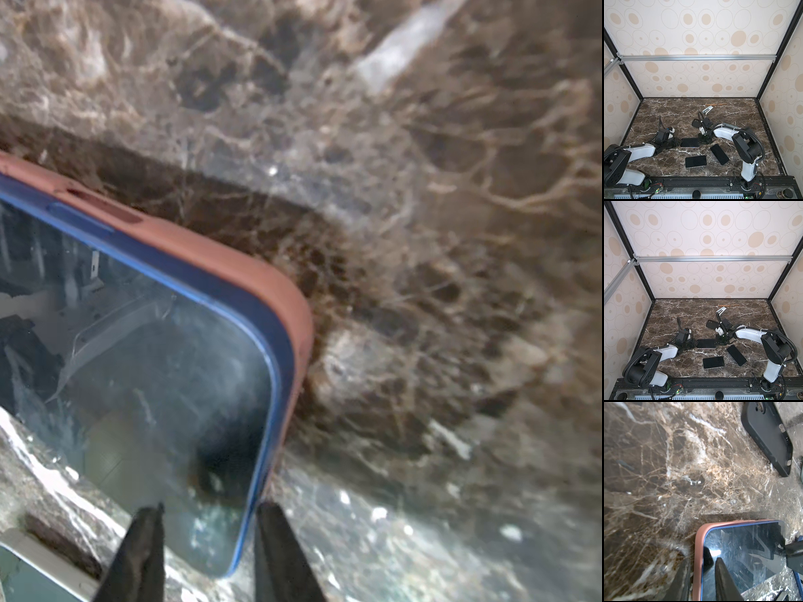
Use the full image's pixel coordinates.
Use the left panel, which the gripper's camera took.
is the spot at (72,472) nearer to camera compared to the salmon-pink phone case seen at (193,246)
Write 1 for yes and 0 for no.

0

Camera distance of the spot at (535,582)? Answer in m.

Roughly 0.100 meters.

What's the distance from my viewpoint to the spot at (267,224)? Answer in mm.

It's about 90 millimeters away.

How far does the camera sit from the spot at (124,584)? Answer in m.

The spot at (124,584) sits about 0.069 meters away.

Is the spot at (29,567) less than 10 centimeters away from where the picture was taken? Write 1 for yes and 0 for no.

0

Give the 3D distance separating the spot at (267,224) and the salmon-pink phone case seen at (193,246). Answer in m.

The distance is about 0.015 meters.

